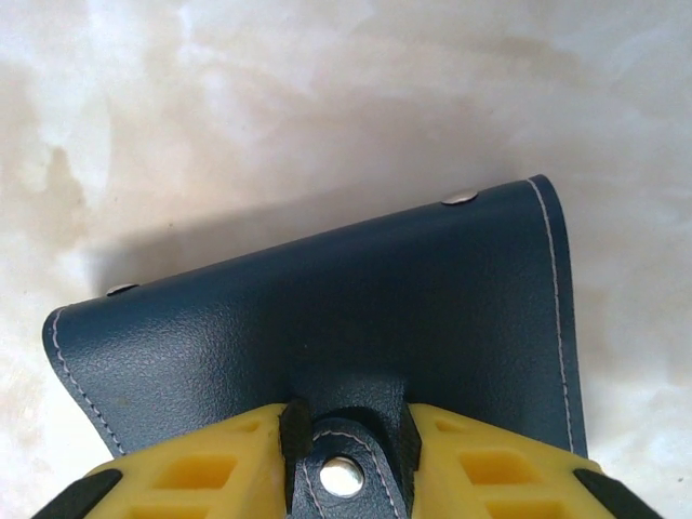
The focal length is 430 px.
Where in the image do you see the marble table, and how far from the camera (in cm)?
(163, 97), 8.9 cm

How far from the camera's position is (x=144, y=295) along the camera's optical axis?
89mm

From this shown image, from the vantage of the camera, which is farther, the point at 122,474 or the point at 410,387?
the point at 410,387

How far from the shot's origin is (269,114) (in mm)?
89

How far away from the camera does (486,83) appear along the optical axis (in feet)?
0.278

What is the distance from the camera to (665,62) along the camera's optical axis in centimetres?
8.2

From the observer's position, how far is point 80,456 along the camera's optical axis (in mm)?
115

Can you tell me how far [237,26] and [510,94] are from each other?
5.7 centimetres

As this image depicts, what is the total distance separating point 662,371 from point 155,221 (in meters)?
0.123

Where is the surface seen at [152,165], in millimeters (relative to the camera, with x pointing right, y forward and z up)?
(-42, 93, 22)

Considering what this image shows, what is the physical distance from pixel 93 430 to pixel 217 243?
64 mm

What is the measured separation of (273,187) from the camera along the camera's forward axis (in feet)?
0.304

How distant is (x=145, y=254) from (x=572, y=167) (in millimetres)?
96

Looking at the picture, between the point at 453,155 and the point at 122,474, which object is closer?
the point at 122,474

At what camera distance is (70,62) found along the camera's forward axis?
0.288 feet

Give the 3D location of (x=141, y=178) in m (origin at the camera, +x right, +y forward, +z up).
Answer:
(-0.045, 0.094, 0.019)

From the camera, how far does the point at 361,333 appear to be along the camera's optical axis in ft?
0.282

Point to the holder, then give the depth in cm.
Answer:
(325,314), 8.5 cm
